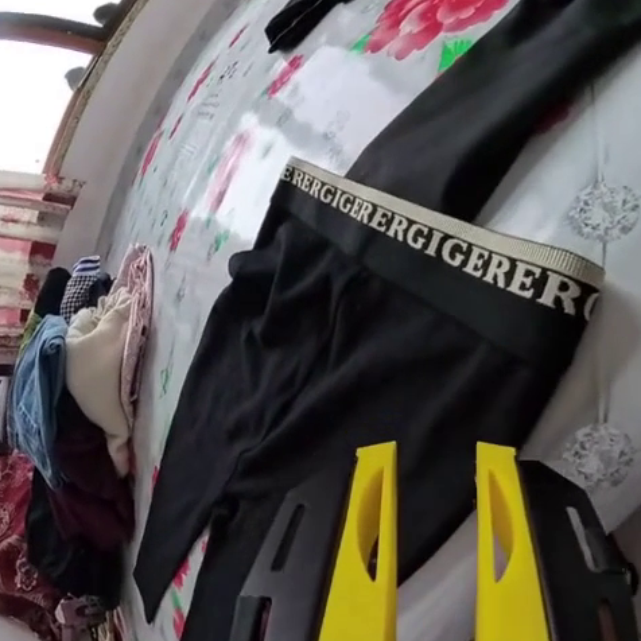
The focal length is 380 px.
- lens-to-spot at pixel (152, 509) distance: 66cm.
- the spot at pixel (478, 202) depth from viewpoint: 25cm.
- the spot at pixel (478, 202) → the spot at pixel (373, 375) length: 14cm.
